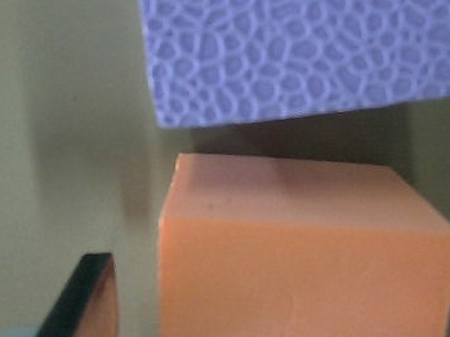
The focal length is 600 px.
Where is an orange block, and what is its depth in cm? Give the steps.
Location: (307, 271)
Opposite edges: (160, 291), (449, 305)
Size in pixels = √((449 - 160)² + (305 - 291)²) = 289 px
Physical size ≈ 5.8 cm
Distance from the camera = focal length × physical size / size in pixels = 600 × 5.8 / 289 = 12.0 cm
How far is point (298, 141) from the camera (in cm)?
17.9
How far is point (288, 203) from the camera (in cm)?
13.4
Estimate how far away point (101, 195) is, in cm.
17.9
